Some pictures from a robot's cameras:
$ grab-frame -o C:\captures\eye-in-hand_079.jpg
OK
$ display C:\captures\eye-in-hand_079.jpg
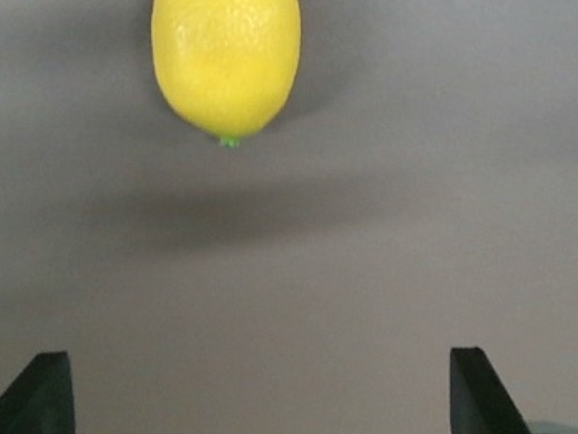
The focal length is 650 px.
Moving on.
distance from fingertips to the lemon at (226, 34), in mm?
131

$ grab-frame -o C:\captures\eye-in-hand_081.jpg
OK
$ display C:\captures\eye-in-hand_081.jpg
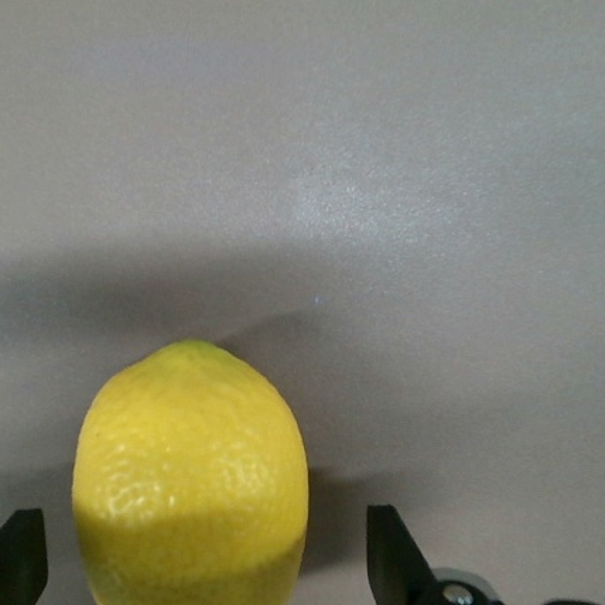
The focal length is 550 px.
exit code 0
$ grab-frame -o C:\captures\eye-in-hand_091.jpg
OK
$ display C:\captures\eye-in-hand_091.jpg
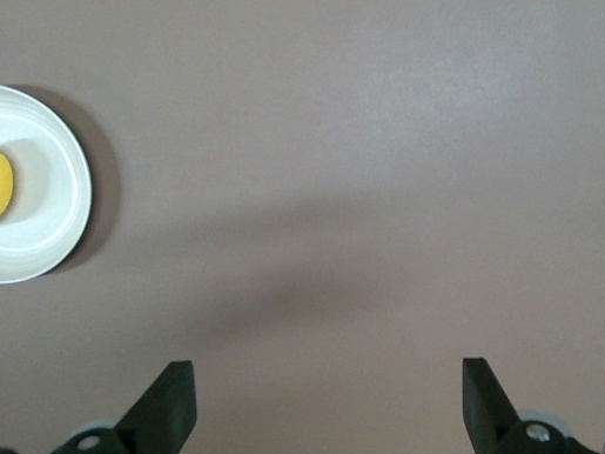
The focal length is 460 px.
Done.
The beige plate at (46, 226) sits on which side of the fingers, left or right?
left

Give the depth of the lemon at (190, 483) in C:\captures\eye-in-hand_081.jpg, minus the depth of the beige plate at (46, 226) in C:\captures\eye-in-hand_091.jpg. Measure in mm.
-346

